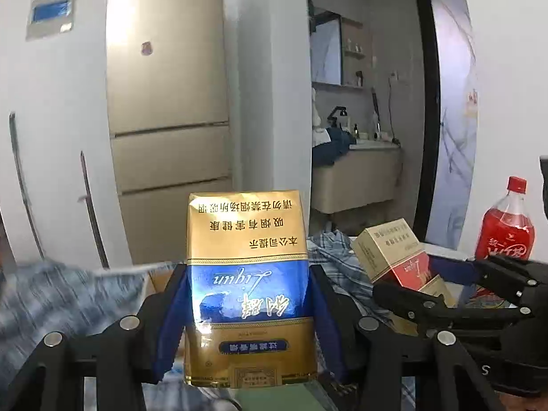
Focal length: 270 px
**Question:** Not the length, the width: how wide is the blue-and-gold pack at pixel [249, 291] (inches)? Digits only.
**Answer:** 1.9

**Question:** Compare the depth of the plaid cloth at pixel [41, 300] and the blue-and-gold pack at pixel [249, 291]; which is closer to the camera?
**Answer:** blue-and-gold pack

